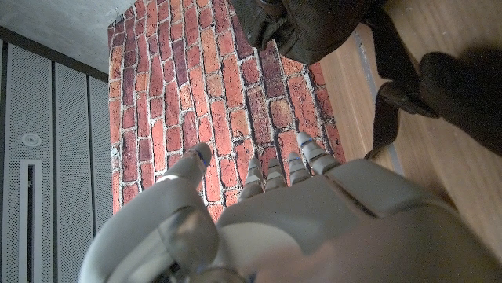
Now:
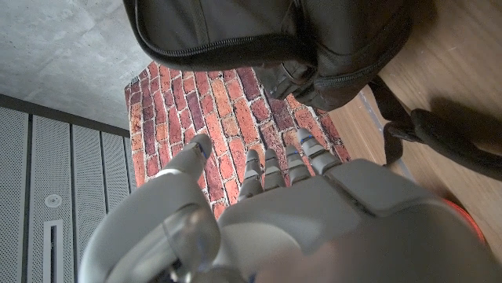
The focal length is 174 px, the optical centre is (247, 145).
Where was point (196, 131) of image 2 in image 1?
[178, 86]
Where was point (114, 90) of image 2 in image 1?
[100, 29]
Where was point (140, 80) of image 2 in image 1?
[125, 19]
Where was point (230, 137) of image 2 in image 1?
[213, 97]
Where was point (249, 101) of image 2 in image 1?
[239, 60]
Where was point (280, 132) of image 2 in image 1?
[268, 100]
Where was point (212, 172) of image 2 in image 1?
[189, 134]
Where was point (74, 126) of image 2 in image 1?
[57, 64]
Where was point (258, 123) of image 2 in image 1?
[246, 87]
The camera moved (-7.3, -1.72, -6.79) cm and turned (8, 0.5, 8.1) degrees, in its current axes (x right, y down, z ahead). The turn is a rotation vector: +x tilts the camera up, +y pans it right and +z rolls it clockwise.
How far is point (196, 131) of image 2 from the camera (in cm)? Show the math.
Match in image 1: (178, 86)
Lens distortion: small
With the camera's turn undone = (178, 86) rotated by (-8, -0.5, -8.1) degrees = (173, 122)
Disparity in x = 173 - 196 = -23 px
Pixels from centre = 173 - 247 = -74 px
Depth = (focal length × move right - pixels from centre × move ahead) / disparity = (174 × (-7.3) - (-74) × (-6.79)) / (-23) = (-1270.2 - 502.46) / (-23) = -1772.66 / (-23) = 77.1 cm
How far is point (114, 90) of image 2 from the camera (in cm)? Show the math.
Match in image 1: (100, 29)
Lens distortion: small, but non-square pixels can throw off triangulation
Estimated depth ≈ 125.9 cm
